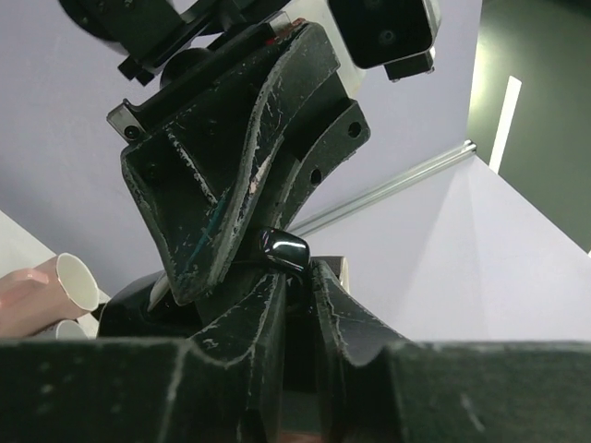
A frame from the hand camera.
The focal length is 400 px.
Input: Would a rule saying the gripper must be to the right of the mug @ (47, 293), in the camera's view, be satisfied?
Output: yes
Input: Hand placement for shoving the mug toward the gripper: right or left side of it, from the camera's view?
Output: left
